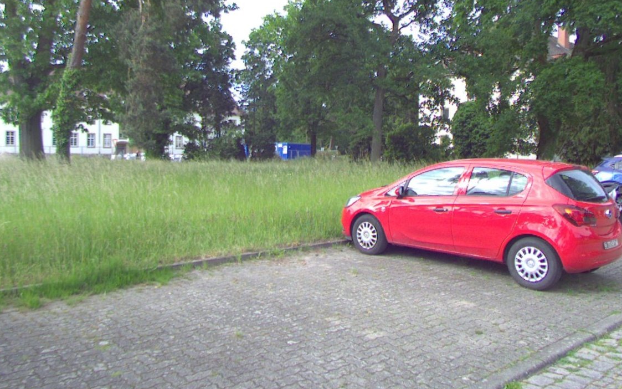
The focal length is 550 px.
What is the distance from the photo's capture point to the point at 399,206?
8034mm

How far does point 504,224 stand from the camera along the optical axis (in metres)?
6.92

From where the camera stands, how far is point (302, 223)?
29.9ft

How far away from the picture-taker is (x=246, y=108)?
52.4 meters

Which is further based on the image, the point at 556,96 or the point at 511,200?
the point at 556,96

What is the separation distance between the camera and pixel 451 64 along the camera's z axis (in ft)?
93.6

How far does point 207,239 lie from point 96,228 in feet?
5.10

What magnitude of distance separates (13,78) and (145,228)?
23.5 metres

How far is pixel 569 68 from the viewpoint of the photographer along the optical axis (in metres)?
32.6

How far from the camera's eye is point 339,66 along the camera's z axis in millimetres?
31419

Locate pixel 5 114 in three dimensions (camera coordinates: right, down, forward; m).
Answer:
(-14.68, -3.67, 25.48)

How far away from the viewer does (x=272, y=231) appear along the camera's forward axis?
28.3 ft

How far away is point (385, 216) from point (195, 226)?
2.80 m

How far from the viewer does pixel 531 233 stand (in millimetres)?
6928

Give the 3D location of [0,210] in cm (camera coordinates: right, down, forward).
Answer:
(-382, 20, 660)

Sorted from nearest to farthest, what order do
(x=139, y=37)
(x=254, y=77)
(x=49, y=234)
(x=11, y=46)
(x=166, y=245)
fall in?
(x=49, y=234) < (x=166, y=245) < (x=139, y=37) < (x=11, y=46) < (x=254, y=77)

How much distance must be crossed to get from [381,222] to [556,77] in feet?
95.5

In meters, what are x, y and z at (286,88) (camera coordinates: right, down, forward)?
(-2.61, -10.86, 57.91)

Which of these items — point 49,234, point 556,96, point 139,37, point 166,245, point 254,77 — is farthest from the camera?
point 254,77

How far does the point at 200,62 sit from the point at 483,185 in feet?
156

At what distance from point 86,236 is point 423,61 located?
77.2 ft

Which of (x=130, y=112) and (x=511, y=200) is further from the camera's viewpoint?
(x=130, y=112)
